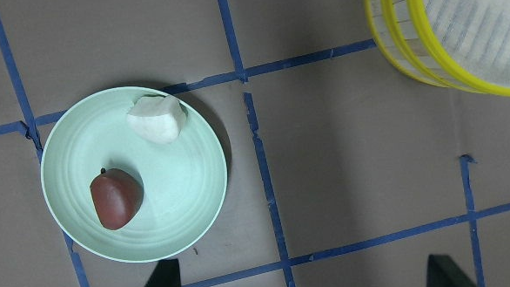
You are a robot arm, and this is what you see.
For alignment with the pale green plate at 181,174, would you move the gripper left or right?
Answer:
left
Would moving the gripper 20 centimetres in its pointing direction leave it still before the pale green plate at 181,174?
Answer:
yes
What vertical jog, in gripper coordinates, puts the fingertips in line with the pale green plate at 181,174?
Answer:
down 3.5 centimetres
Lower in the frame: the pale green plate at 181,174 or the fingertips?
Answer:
the fingertips
